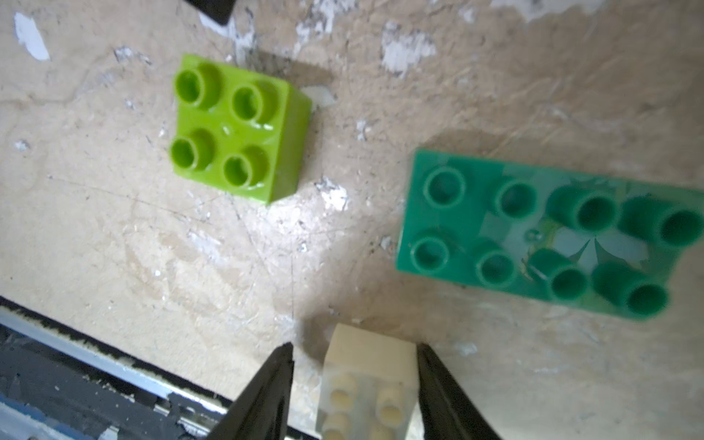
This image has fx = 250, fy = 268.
the dark green brick at (533, 236) to the white brick at (367, 380) dist	6.3 centimeters
farther from camera (the lime green brick at (236, 129) vs the point at (252, 274))	The point at (252, 274)
the point at (227, 291) depth estimate	10.7 centimeters
camera-to-white brick at (367, 380) distance	8.0 centimeters
camera range to the dark green brick at (533, 236)	6.1 centimeters
distance from camera to the point at (453, 121)	7.6 centimeters
